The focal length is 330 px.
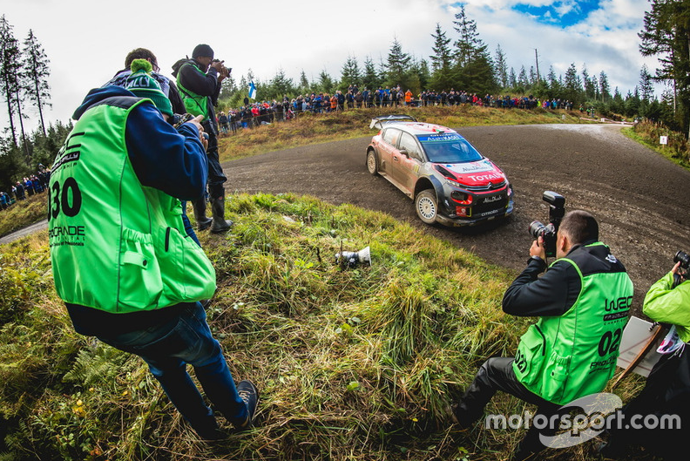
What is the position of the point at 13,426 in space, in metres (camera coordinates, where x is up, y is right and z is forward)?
(-1.49, -2.52, 2.52)

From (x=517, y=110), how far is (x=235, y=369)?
3243cm

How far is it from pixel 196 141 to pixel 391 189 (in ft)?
25.5

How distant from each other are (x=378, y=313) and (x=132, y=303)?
2.48 m

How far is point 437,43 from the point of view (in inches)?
1614

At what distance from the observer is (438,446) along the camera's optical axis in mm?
2624

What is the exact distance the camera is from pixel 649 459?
2.77 m

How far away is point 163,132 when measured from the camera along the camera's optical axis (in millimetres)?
1551

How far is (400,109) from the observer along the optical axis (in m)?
23.1

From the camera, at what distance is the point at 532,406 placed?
10.0 ft

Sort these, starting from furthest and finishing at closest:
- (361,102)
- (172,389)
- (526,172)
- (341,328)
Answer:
(361,102) → (526,172) → (341,328) → (172,389)

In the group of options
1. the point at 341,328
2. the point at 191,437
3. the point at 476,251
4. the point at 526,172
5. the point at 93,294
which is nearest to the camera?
the point at 93,294

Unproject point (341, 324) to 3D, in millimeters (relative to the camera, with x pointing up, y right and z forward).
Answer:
(-950, -30, 3347)

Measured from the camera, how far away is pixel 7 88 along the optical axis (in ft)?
103

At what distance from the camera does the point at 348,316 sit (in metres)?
3.52

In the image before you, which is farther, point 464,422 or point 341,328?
point 341,328

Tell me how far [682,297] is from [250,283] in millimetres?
3775

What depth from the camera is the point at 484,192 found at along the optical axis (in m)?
6.80

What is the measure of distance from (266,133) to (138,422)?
1831 cm

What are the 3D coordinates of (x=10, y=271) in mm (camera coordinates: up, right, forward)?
(-481, -3927, 3906)

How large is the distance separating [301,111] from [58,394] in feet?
69.5

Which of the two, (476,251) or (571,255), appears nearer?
(571,255)

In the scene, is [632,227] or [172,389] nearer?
[172,389]
